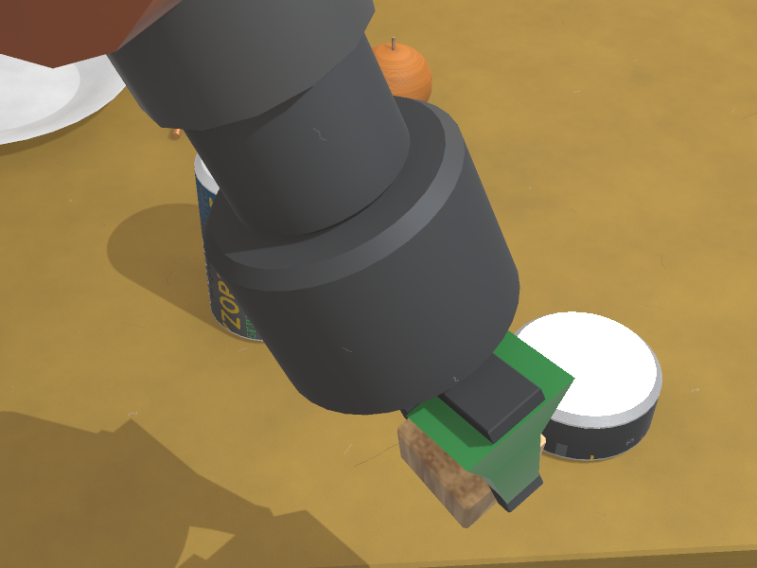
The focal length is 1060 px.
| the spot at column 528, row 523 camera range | 21.1 in |
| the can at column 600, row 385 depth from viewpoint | 22.0 in |
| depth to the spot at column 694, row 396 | 23.7 in |
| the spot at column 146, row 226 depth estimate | 27.7 in |
